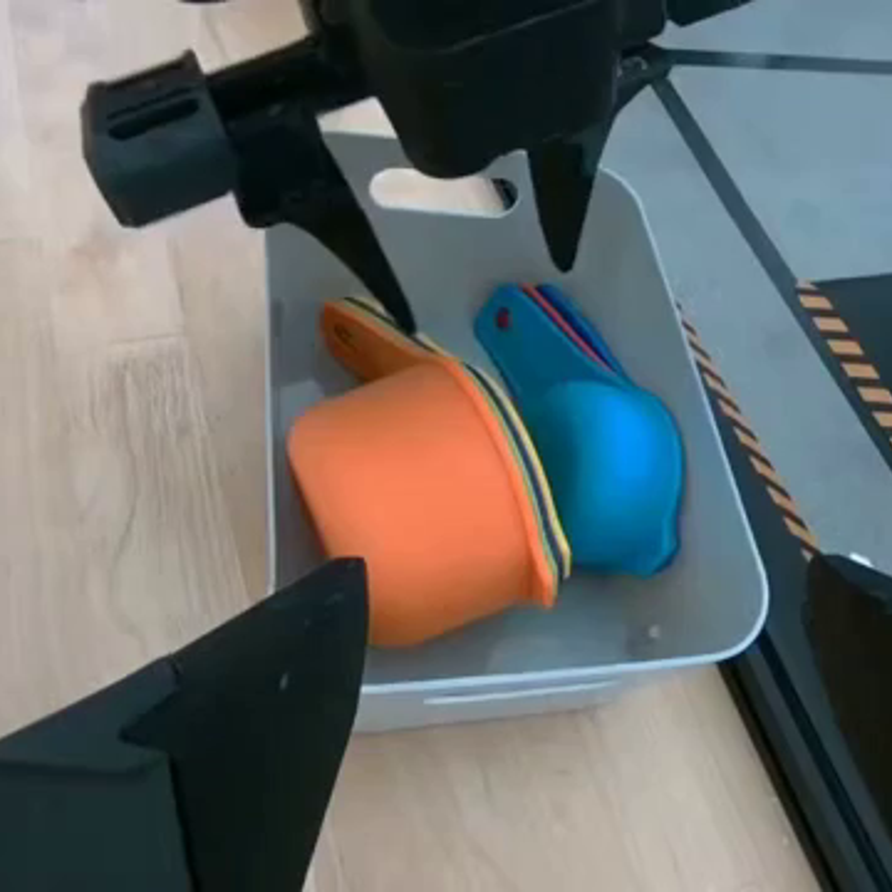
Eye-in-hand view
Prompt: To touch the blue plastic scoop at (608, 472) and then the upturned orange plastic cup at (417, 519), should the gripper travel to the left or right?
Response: left

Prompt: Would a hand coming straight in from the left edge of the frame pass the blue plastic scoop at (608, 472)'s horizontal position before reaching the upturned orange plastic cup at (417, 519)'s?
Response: no

